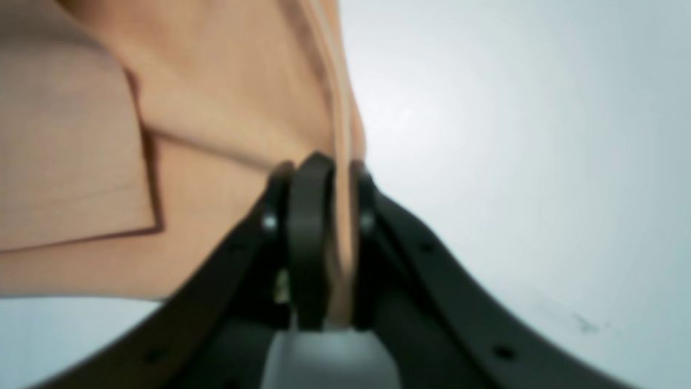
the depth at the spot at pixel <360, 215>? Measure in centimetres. 9.1 cm
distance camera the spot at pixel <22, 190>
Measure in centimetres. 12.5 cm
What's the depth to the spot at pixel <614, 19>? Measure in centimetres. 12.2 cm
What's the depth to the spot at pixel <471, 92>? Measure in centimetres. 12.4 cm
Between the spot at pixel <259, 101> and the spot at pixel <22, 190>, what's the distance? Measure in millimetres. 82 mm
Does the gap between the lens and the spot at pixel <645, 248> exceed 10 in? no
